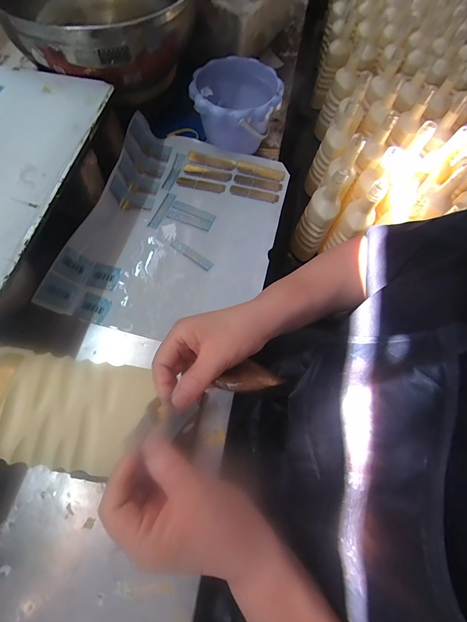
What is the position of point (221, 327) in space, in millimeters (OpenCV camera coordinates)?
(-12, 16, 273)

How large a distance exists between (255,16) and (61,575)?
0.942 m

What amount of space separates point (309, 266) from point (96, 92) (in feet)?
1.350

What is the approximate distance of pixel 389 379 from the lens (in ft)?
0.767

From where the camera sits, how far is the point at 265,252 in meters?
0.509

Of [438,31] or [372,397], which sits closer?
[372,397]

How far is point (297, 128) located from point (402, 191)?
0.591 meters

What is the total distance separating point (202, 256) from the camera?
0.499 metres

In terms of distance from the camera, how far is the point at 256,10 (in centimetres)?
54.9

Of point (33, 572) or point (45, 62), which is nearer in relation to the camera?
point (33, 572)

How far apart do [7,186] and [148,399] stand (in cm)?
33.0

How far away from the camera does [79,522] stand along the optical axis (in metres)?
0.363

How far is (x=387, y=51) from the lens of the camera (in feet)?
3.262

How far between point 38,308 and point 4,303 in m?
0.040

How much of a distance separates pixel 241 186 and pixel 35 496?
22.65 inches

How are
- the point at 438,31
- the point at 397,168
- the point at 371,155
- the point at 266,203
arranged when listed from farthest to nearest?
the point at 438,31
the point at 371,155
the point at 397,168
the point at 266,203

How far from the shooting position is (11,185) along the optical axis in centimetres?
37.9

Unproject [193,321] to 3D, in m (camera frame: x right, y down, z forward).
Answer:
(-0.038, 0.010, 0.283)

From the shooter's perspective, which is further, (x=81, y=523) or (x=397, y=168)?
(x=397, y=168)

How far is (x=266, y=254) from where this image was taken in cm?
50.9

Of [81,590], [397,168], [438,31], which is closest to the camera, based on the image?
[81,590]

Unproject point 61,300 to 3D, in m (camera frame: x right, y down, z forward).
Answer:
(-0.264, -0.016, 0.451)

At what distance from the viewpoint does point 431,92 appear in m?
0.748
